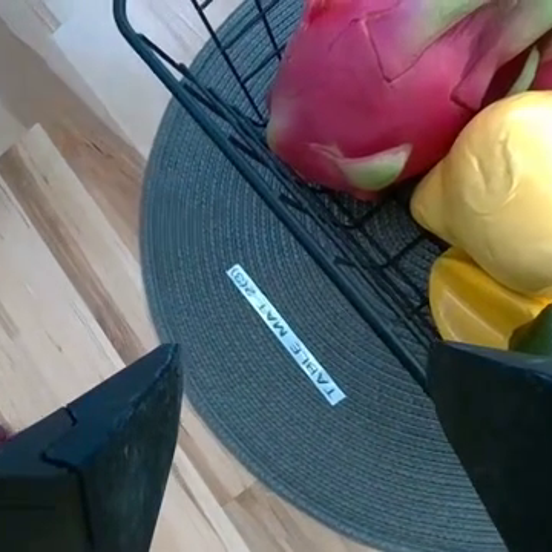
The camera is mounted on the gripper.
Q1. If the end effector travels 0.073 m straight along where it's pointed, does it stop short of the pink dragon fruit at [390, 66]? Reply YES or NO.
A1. YES

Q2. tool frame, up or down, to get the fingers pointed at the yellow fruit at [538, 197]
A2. up

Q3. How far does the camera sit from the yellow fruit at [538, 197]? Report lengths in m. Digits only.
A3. 0.166

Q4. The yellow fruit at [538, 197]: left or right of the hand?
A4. right

